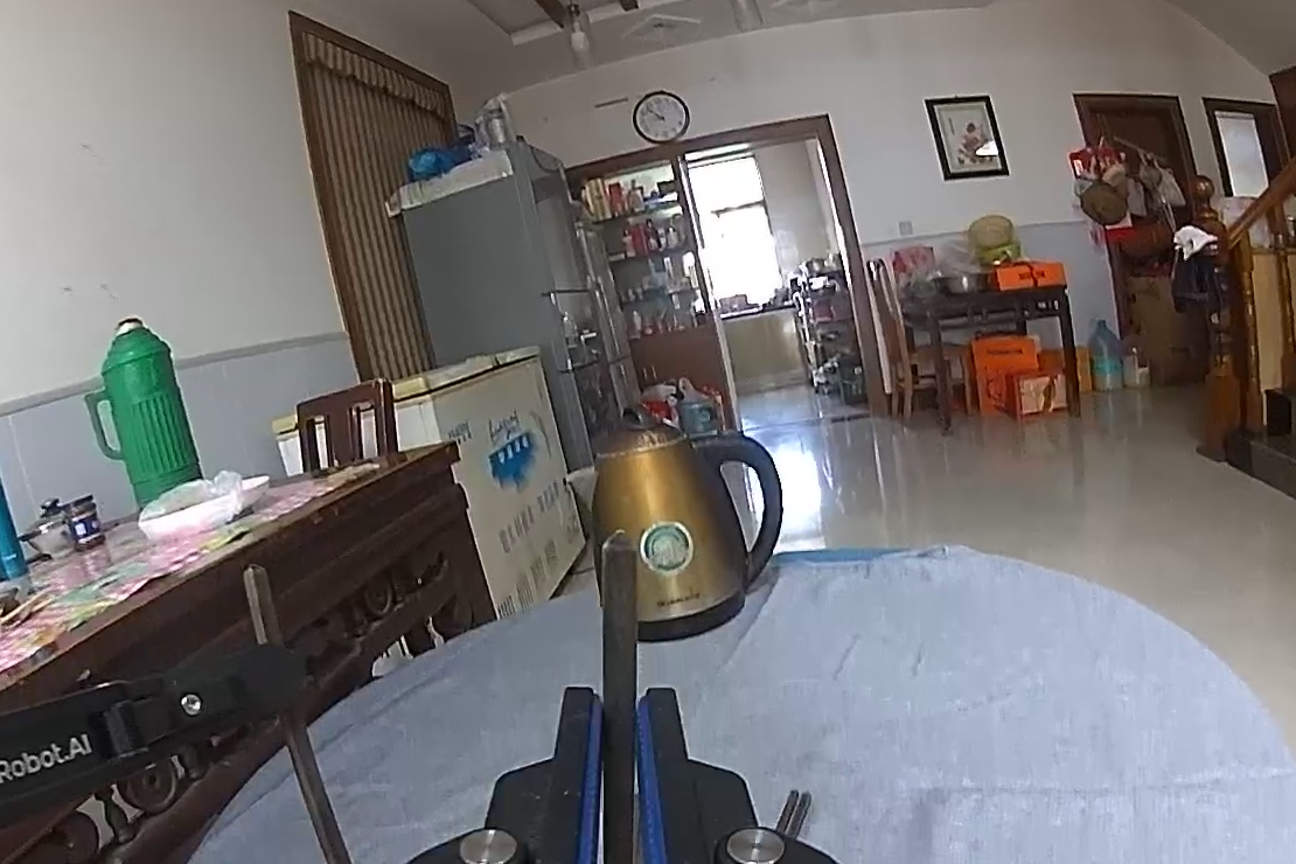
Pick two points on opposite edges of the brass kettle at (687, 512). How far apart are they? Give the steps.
Real span ≈ 20.2 cm
Edge pixels: (687, 437), (687, 635)
Span in the image = 635 - 437 = 198 px
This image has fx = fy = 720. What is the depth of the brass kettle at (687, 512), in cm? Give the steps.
Depth = focal length × real span / span in the image = 720 × 20.2 / 198 = 73.5 cm
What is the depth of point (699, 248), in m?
4.488
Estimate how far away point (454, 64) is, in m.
3.579
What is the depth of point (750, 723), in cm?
54.9
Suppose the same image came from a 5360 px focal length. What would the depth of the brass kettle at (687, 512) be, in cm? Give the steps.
Depth = focal length × real span / span in the image = 5360 × 20.2 / 198 = 546.8 cm
